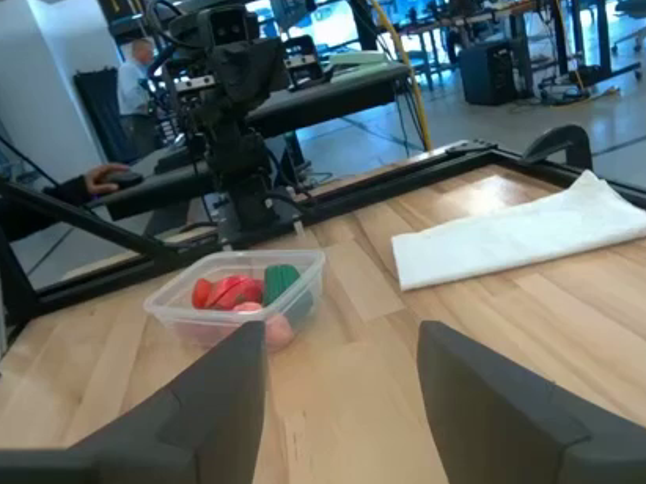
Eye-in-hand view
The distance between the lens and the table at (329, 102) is 103 centimetres.
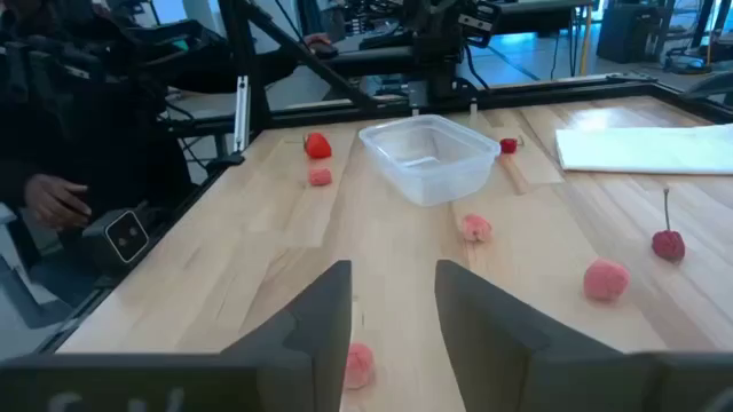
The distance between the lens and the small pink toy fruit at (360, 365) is 24 centimetres.
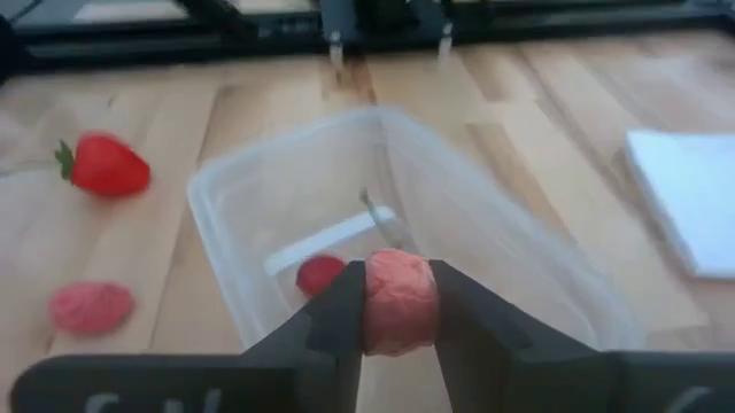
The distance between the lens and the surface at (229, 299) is 19 centimetres.
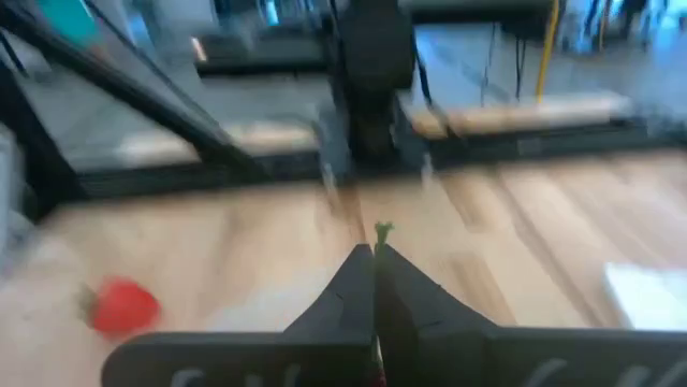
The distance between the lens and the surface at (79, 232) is 36 centimetres.
